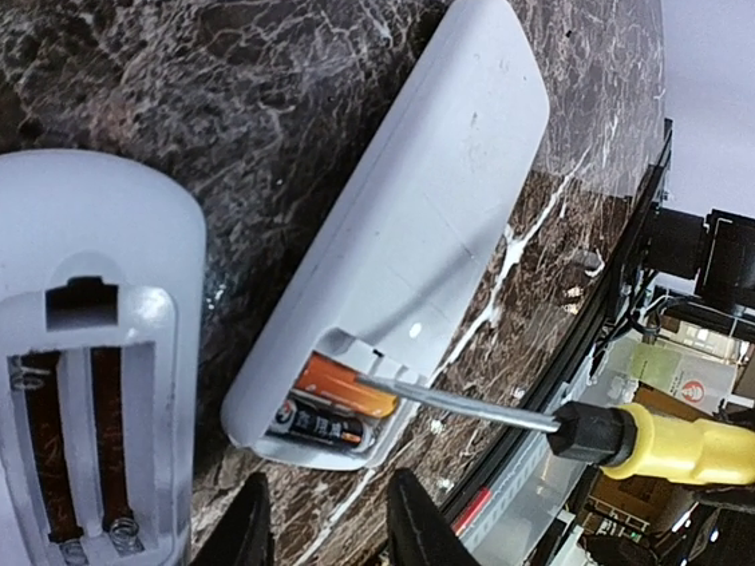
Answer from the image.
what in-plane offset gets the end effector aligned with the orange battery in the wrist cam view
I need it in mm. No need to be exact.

left by 1; up by 21

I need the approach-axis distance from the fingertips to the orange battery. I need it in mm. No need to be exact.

15

